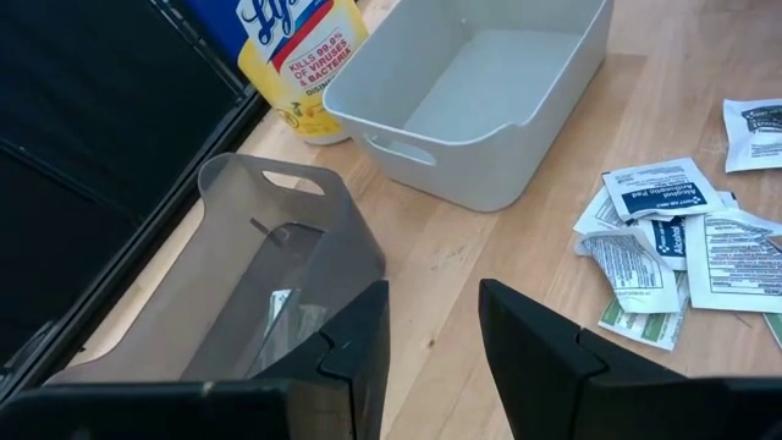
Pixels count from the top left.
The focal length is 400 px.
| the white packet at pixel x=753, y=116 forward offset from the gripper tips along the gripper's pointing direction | 14.1 centimeters |
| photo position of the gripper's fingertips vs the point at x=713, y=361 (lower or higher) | higher |
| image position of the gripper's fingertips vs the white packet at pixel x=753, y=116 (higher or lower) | lower |
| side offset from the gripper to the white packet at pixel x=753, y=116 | right 20.0 centimeters |
